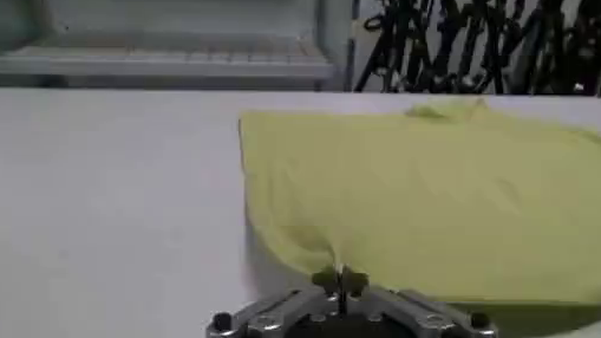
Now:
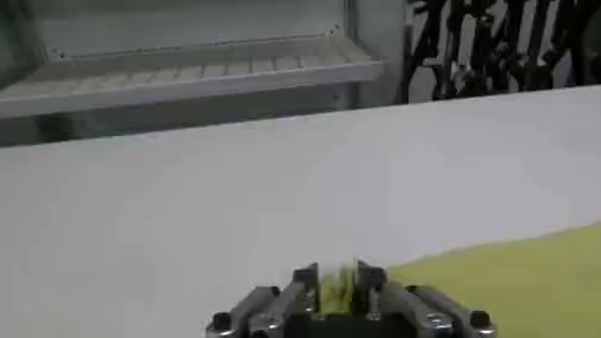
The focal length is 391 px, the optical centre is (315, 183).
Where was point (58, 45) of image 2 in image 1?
[64, 18]
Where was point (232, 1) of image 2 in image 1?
[219, 0]
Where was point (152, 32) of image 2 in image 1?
[148, 17]
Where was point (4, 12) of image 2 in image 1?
out of view
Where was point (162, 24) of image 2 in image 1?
[157, 11]
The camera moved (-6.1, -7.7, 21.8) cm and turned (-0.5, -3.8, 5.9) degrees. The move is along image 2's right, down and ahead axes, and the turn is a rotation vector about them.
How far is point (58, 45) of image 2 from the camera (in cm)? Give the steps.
In image 1: (64, 18)
Lens distortion: small
With the camera's turn undone = (64, 18) rotated by (0.5, 3.8, -5.9) degrees = (83, 45)
Disparity in x = 83 - 58 = 25 px
Pixels from centre = 83 - 315 = -232 px
Depth = (focal length * move right - pixels from centre * move ahead) / disparity = (391 * (-6.1) - (-232) * 21.8) / 25 = (-2385.1 - (-5057.6)) / 25 = 2672.5 / 25 = 106.9 cm
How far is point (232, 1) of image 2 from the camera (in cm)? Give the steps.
In image 1: (219, 0)
Lens distortion: small
With the camera's turn undone = (219, 0) rotated by (0.5, 3.8, -5.9) degrees = (228, 8)
Disparity in y = 8 - 1 = 7 px, too small to triangulate
Depth ≈ 112.5 cm
